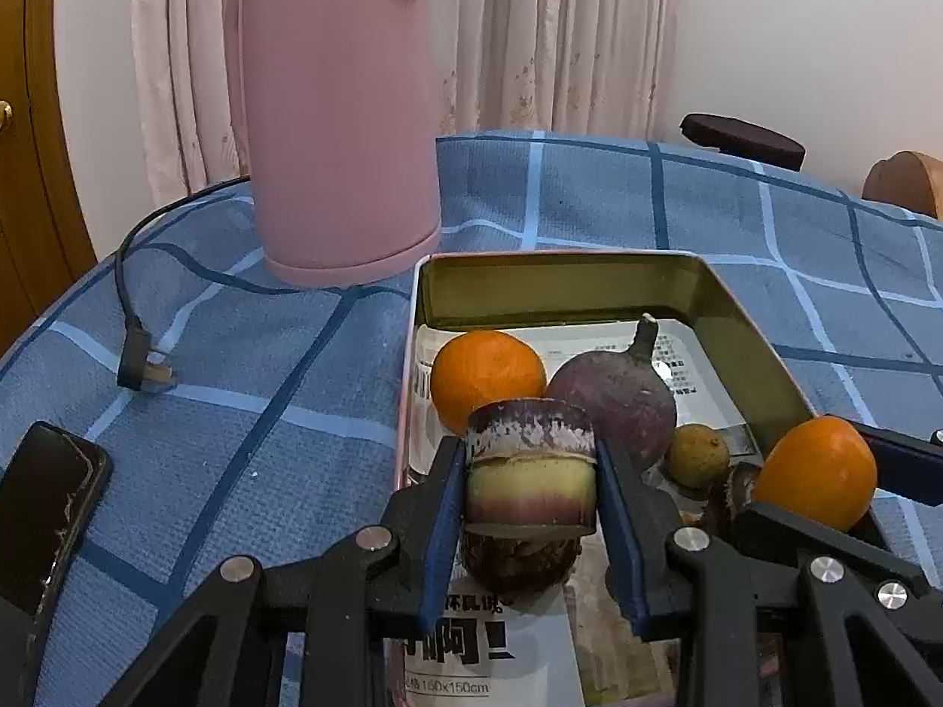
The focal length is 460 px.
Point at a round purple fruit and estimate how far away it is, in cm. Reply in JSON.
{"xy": [617, 400], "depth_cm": 15.4}
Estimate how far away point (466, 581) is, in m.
0.14
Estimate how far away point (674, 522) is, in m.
0.08
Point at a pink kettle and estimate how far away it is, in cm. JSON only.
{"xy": [338, 114], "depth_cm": 22.7}
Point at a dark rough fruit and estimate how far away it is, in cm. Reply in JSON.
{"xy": [515, 559], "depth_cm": 12.8}
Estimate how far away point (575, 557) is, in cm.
14.0
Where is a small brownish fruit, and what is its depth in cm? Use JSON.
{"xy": [696, 453], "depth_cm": 16.3}
